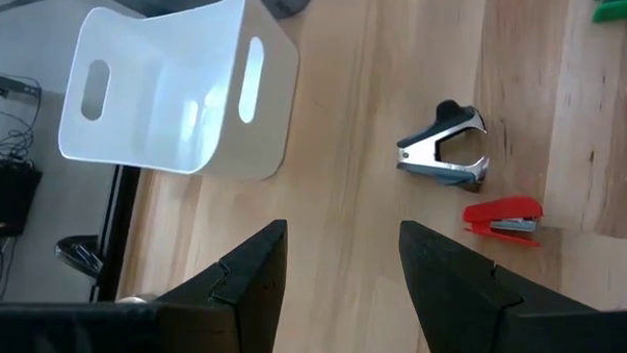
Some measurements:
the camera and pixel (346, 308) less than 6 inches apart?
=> No.
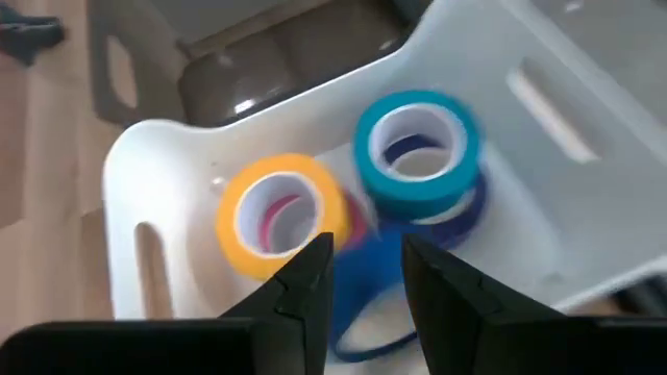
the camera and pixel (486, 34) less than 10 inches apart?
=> Yes.
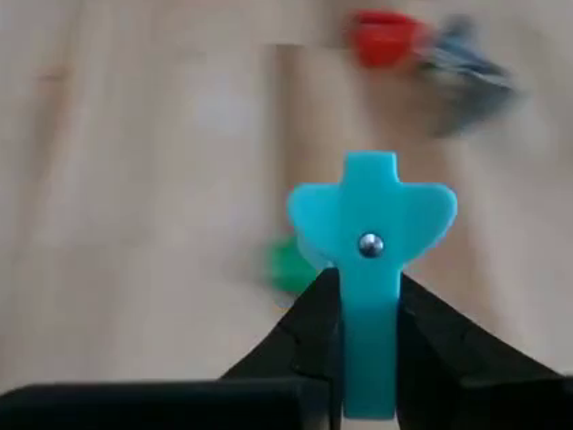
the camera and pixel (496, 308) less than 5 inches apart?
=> No.
